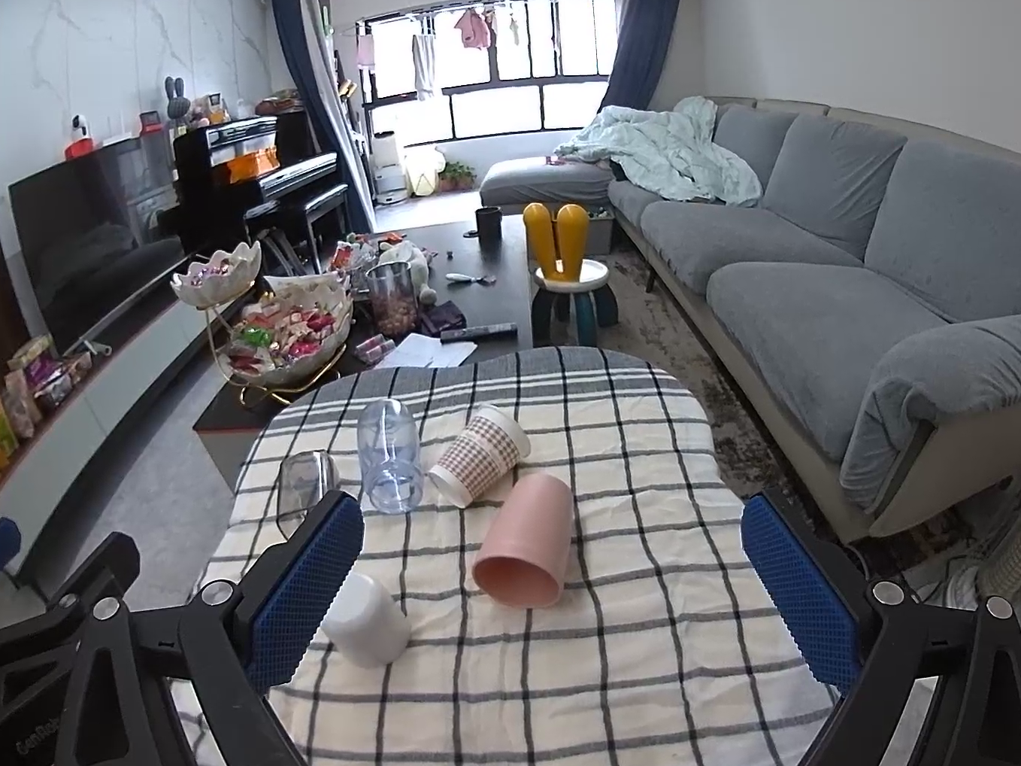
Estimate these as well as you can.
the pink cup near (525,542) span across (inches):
2.7
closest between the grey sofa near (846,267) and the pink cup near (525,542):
pink cup
